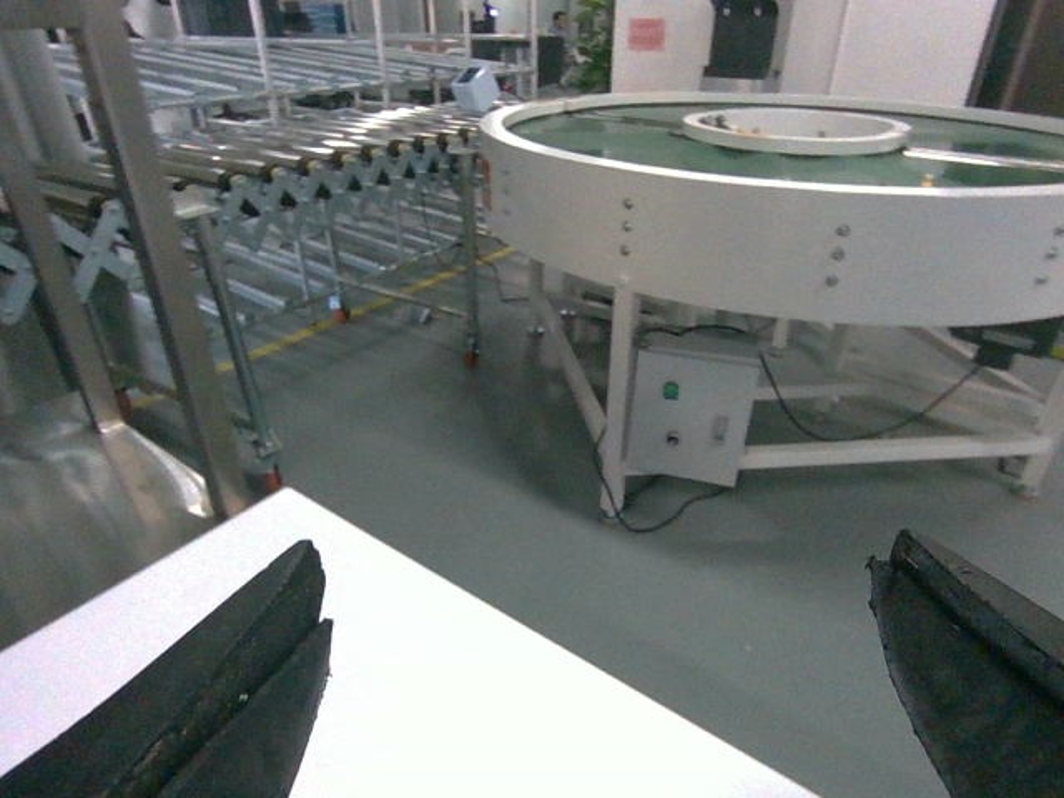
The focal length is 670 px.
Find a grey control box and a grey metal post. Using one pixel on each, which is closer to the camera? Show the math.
Grey control box: pixel (695, 378), depth ≈ 145.7 cm
Grey metal post: pixel (105, 57), depth ≈ 60.9 cm
Compare the depths: 60.9 < 145.7
Answer: grey metal post
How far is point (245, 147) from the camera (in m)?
1.85
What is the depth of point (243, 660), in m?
0.07
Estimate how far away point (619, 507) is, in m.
1.69
